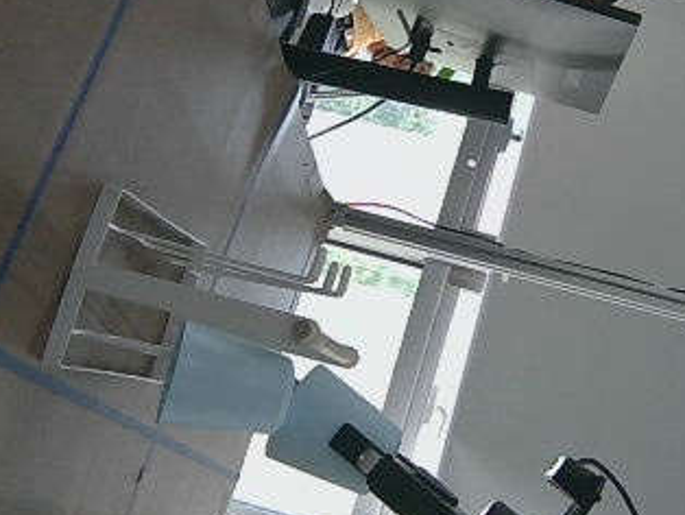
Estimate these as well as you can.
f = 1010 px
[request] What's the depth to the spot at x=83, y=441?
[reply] 830 millimeters
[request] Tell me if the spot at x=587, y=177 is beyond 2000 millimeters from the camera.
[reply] yes
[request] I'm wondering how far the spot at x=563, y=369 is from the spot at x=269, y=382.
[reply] 2010 millimeters
